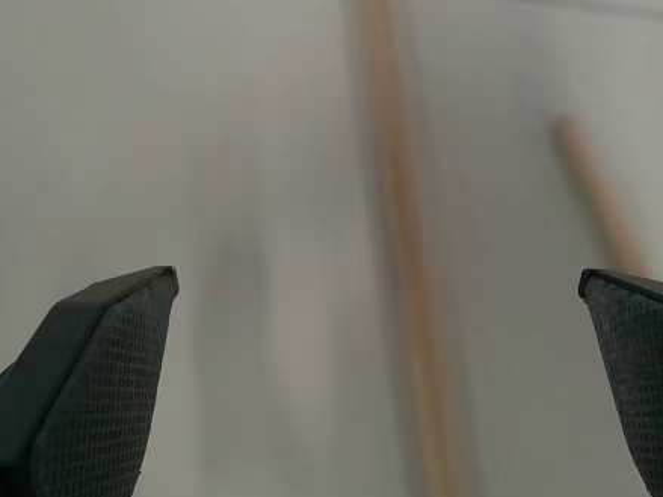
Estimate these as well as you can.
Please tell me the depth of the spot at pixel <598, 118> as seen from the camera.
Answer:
15.5 cm
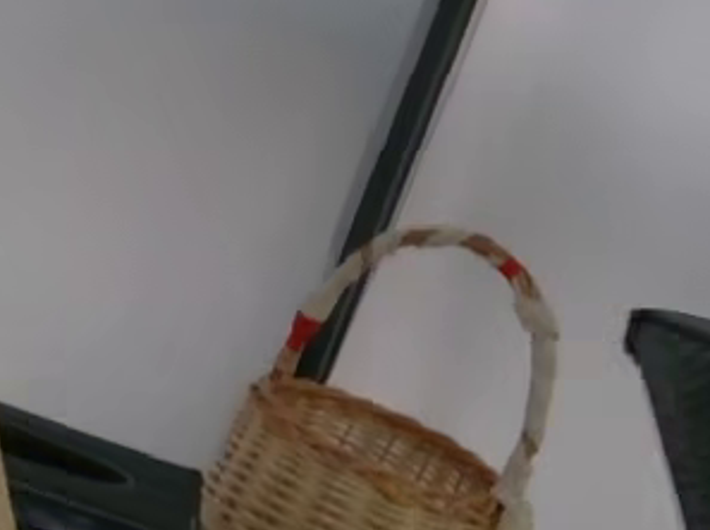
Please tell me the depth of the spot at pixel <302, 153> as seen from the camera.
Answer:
85.6 cm
